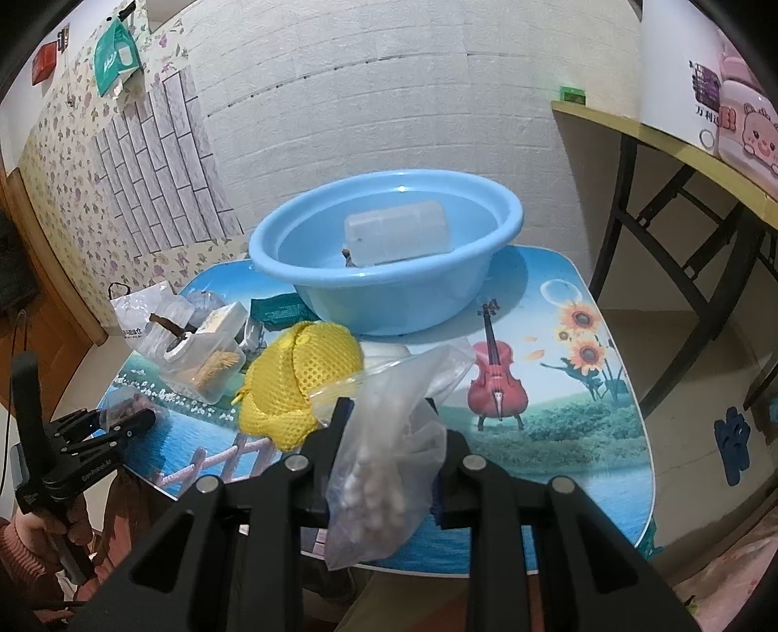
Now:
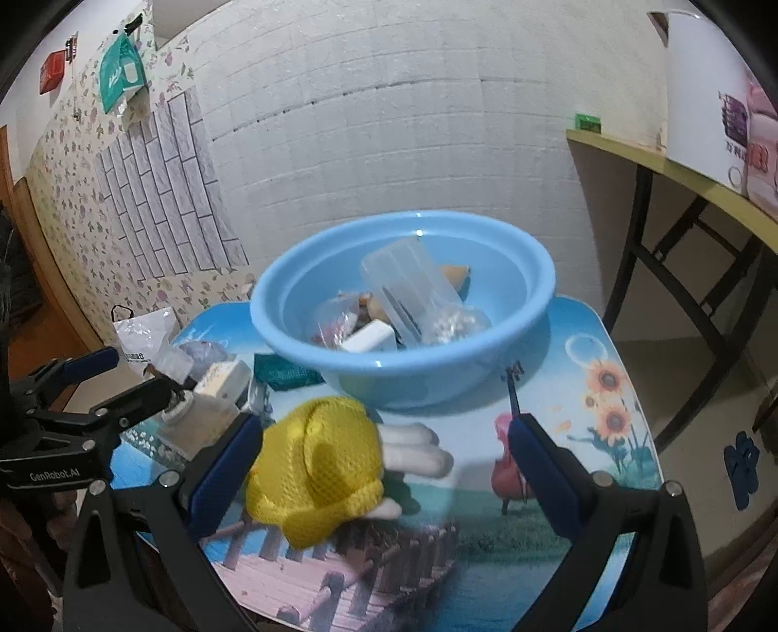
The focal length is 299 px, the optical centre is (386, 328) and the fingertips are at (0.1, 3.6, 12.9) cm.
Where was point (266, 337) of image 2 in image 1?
[261, 265]
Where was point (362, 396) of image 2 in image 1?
[348, 323]
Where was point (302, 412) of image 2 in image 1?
[292, 330]
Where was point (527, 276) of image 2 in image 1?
[498, 217]
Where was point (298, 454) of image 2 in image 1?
[288, 360]
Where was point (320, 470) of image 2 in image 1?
[306, 372]
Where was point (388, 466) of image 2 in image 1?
[368, 373]
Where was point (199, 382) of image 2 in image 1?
[199, 327]
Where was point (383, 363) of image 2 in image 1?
[360, 274]
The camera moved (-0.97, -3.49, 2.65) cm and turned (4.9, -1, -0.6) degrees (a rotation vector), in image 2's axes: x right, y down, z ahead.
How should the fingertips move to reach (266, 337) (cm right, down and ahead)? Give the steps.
In image 1: (261, 265)
Lens distortion: too large to triangulate
Depth ≈ 18.2 cm
Right of the camera ≈ -7.8 cm
Down from the camera ≈ 0.6 cm
From the fingertips = (right, down, depth) − fingertips = (-7.8, 0.6, 18.2) − (0.1, 3.6, 12.9) = (-7.9, -3.0, 5.3) cm
Between the fingers? no
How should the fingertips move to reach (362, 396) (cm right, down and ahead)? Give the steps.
In image 1: (348, 323)
Lens distortion: small
With the camera's turn undone = (348, 323) rotated by (-4.9, 1, 0.6) degrees = (353, 348)
Disparity in y = 348 − 396 = -48 px
Pixels from centre = 348 − 328 = 20 px
Depth = (focal length × move down − pixels from centre × move ahead) / disparity = (299 × (-3.49) − 20 × 2.65) / (-48) = (-1043.51 − 53) / (-48) = -1096.51 / (-48) = 22.8 cm
Right of the camera = (x − centre x) × depth / focal length = (362 − 386) × 22.8 / 299 = -1.8 cm
Down from the camera = (y − centre y) × depth / focal length = (396 − 328) × 22.8 / 299 = 5.2 cm
From the fingertips = (right, down, depth) − fingertips = (-1.8, 5.2, 22.8) − (0.1, 3.6, 12.9) = (-1.9, 1.6, 9.9) cm
Between the fingers? no
